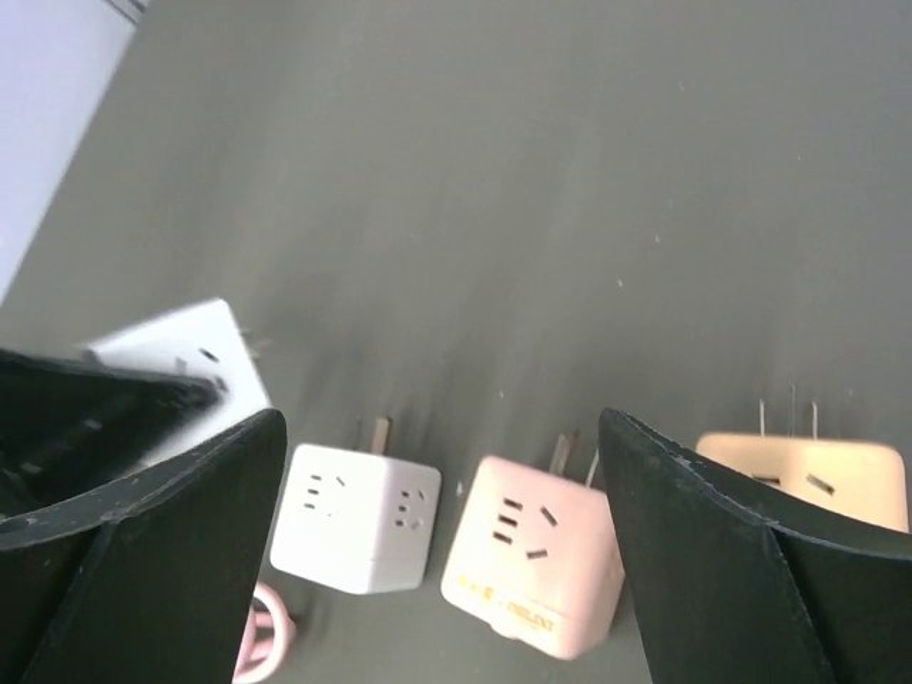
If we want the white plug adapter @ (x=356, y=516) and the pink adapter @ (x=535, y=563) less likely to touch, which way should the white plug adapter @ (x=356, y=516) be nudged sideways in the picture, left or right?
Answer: left
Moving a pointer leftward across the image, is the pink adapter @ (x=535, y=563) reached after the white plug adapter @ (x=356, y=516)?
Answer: no
